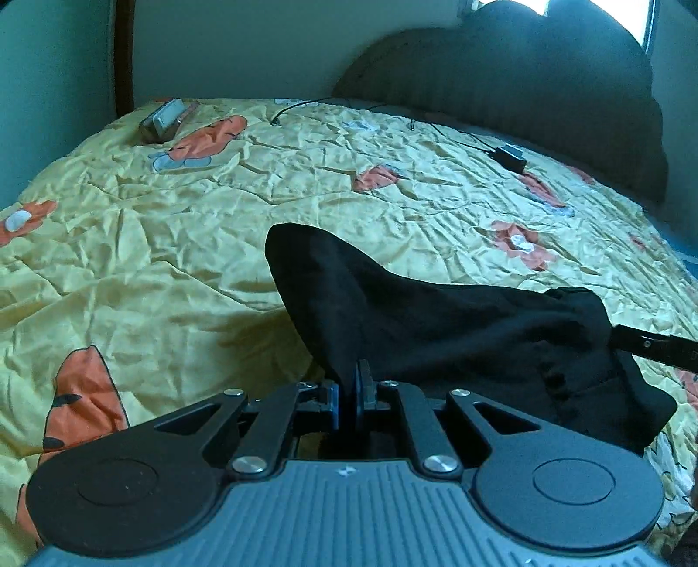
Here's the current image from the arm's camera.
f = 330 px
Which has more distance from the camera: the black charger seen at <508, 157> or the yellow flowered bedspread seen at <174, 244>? The black charger is deeper.
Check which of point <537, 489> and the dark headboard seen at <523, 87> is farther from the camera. The farther one is the dark headboard seen at <523, 87>.
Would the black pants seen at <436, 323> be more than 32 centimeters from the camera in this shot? nope
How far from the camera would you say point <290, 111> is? Somewhere near 57.7 centimeters.
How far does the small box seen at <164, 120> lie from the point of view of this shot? Estimated at 39.7 centimeters.
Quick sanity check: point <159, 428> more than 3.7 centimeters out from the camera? yep
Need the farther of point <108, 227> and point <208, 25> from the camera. It's point <208, 25>.
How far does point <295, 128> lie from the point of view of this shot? The depth is 49.6 centimeters.
